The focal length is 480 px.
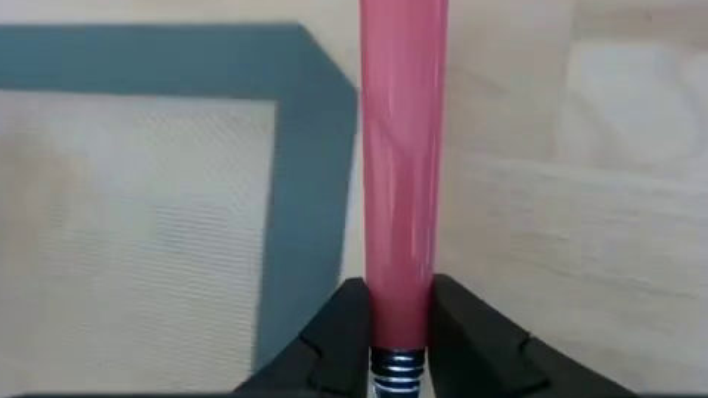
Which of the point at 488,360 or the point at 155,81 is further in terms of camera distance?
the point at 155,81

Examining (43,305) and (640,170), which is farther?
(43,305)

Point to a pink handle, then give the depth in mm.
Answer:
(403, 154), 91 mm

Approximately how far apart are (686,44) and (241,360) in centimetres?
15.7

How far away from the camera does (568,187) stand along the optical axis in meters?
0.132

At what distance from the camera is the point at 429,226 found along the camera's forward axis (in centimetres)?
9.5

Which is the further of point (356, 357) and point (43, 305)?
point (43, 305)

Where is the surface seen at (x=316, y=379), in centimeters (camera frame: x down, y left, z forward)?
(2.3, 0.5, 6.0)

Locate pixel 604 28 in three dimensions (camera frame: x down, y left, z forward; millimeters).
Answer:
(-46, -68, 131)

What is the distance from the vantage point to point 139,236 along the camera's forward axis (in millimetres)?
165

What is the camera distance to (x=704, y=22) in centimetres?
12.5

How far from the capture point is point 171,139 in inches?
6.43

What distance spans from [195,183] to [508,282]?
0.104 m

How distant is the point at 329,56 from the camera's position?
0.493 feet

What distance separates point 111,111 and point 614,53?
16.2 centimetres

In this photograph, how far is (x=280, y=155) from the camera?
0.153 meters

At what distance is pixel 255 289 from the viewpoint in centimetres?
15.3

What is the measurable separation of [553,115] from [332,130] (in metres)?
0.064
